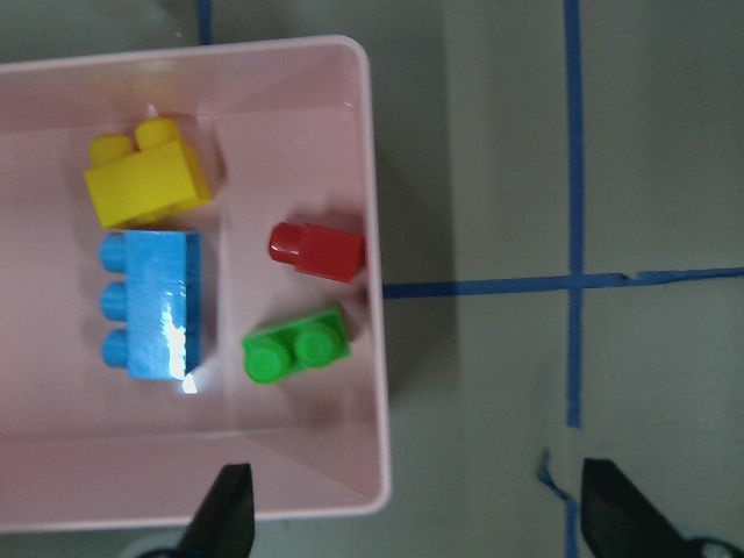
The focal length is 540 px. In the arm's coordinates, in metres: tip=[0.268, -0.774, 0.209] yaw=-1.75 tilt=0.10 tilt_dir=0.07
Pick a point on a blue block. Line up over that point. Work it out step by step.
Blue block: pixel (158, 295)
Going straight down, the gripper lands at: (400, 357)
Gap right in the picture ≈ -0.152 m
Gap up in the picture ≈ 0.049 m
Picture right, in the arm's axes = (cos(yaw), sin(yaw)) = (cos(-1.75), sin(-1.75)) = (-0.178, -0.984)
Picture up, in the arm's axes = (-sin(yaw), cos(yaw)) = (0.984, -0.178)
Move = gap right × picture right + gap up × picture up = -0.152 × (-0.178, -0.984) + 0.049 × (0.984, -0.178) = (0.075, 0.141) m
New position = tip + move = (0.268, -0.774) + (0.075, 0.141) = (0.343, -0.633) m
Distance to move = √(0.075² + 0.141²) = 0.160 m
Lined up to begin with (within 0.02 m)? 0.160 ≥ 0.02, so no
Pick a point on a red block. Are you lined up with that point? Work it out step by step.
Red block: pixel (319, 250)
Going straight down, the gripper lands at: (400, 357)
Gap right in the picture ≈ -0.050 m
Gap up in the picture ≈ 0.074 m
Picture right, in the arm's axes = (cos(yaw), sin(yaw)) = (cos(-1.75), sin(-1.75)) = (-0.178, -0.984)
Picture up, in the arm's axes = (-sin(yaw), cos(yaw)) = (0.984, -0.178)
Move = gap right × picture right + gap up × picture up = -0.050 × (-0.178, -0.984) + 0.074 × (0.984, -0.178) = (0.082, 0.036) m
New position = tip + move = (0.268, -0.774) + (0.082, 0.036) = (0.350, -0.738) m
Distance to move = √(0.082² + 0.036²) = 0.090 m
Lined up (within 0.02 m)? 0.090 ≥ 0.02, so no
